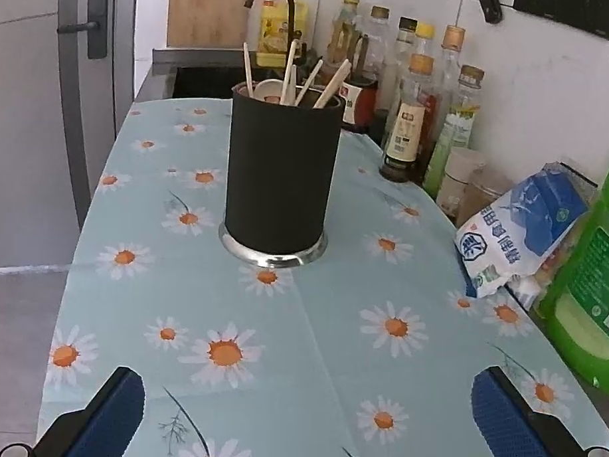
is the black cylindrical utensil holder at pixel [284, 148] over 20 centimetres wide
no
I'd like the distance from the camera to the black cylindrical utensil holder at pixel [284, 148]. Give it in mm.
348
